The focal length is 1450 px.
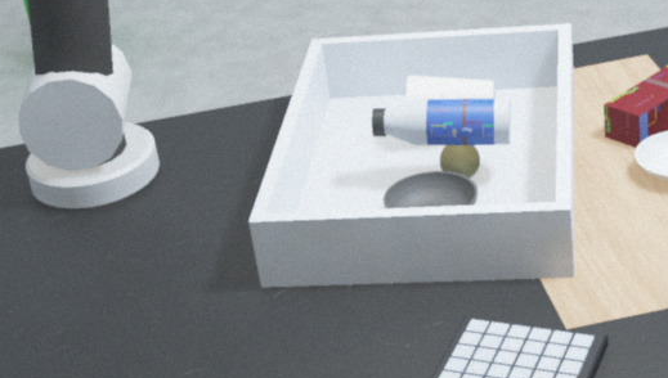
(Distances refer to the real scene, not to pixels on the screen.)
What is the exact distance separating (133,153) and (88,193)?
0.071 meters

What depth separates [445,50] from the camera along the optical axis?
1.677 meters

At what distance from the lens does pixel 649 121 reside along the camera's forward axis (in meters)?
1.532

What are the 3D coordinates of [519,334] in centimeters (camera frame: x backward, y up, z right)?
(-125.9, -12.7, 16.1)

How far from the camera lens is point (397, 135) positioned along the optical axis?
58.99 inches

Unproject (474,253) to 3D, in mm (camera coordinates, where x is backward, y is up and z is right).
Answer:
(-1354, -61, 131)

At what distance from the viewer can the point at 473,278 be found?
136.8 centimetres

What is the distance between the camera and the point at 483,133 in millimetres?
1474

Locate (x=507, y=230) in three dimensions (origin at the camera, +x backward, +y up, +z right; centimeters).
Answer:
(-133.6, -3.8, 16.0)

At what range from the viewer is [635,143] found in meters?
1.539

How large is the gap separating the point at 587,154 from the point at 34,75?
1.961 feet

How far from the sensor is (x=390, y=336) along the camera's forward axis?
4.302 ft

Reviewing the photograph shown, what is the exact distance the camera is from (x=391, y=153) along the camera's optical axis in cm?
159.6

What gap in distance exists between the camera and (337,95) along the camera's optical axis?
5.666 feet
